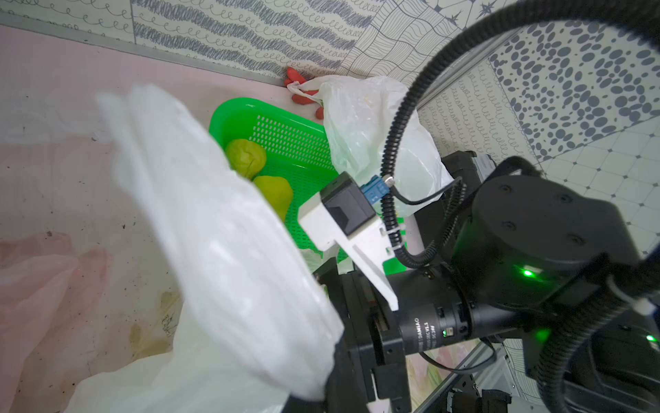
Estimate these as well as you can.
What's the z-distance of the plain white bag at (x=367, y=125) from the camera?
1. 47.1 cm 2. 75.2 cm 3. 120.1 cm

1

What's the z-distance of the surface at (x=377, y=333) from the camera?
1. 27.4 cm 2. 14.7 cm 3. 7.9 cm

2

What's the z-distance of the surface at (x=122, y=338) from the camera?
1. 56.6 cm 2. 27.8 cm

2

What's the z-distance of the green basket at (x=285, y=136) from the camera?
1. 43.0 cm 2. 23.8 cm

1

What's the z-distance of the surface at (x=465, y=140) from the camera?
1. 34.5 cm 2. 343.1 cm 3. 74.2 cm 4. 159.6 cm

3

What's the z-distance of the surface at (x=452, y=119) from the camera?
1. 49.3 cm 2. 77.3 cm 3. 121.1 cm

2

